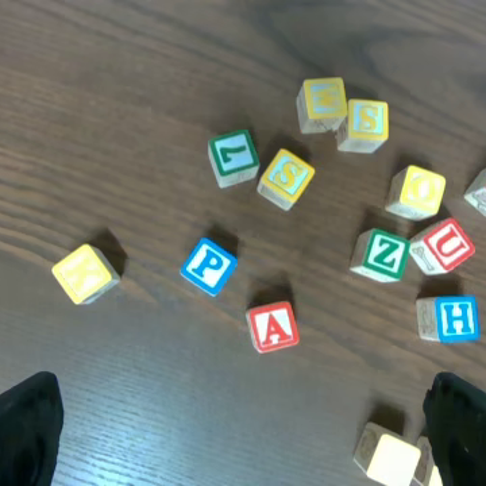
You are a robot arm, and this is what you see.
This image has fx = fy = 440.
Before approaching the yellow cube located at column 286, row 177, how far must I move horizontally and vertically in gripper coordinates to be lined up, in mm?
33 mm right, 24 mm down
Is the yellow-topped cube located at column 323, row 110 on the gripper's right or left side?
right
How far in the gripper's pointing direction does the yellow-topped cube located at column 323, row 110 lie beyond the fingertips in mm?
263 mm
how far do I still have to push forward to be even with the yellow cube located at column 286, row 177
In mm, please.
233 mm
